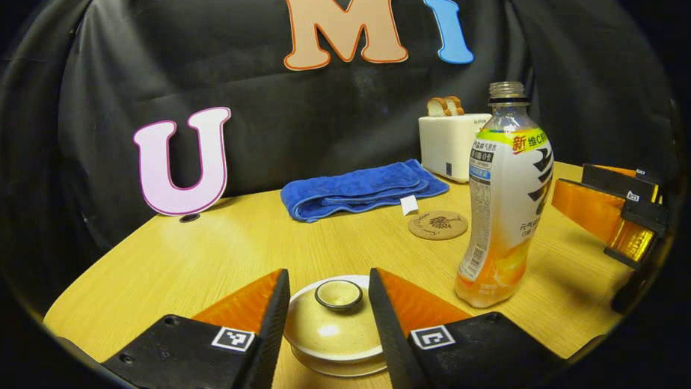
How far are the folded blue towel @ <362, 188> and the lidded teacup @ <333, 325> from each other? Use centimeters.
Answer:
41.4 centimeters
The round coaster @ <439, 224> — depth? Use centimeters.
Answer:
36.0 centimeters
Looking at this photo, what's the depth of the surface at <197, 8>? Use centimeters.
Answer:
38.4 centimeters
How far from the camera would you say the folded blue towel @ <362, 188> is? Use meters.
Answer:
0.519 meters
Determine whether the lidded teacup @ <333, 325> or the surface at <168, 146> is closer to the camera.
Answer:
the lidded teacup @ <333, 325>
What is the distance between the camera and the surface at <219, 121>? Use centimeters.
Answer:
56.7 centimeters
